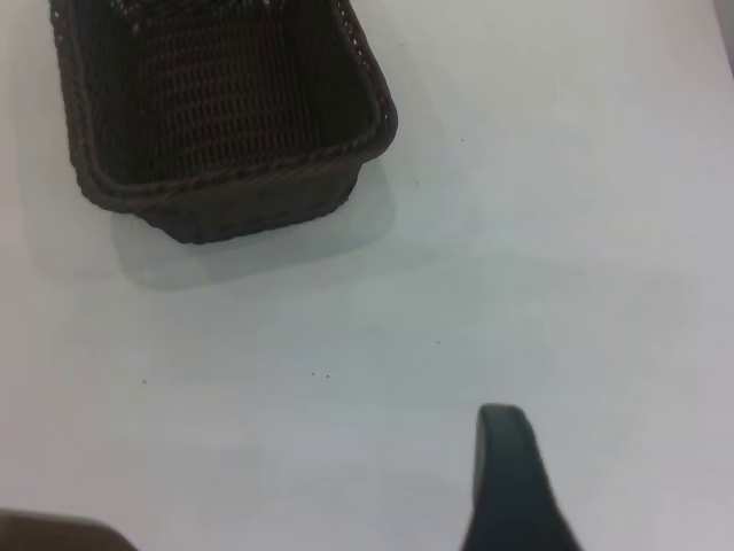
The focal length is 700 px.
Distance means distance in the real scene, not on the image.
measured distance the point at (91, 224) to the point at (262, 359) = 16.7 centimetres
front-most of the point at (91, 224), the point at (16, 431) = the point at (16, 431)
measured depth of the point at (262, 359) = 46.3 centimetres
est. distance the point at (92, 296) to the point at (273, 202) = 14.5 centimetres
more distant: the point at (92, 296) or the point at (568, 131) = the point at (568, 131)
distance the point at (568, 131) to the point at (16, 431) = 46.1 centimetres
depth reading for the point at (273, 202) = 44.8 centimetres
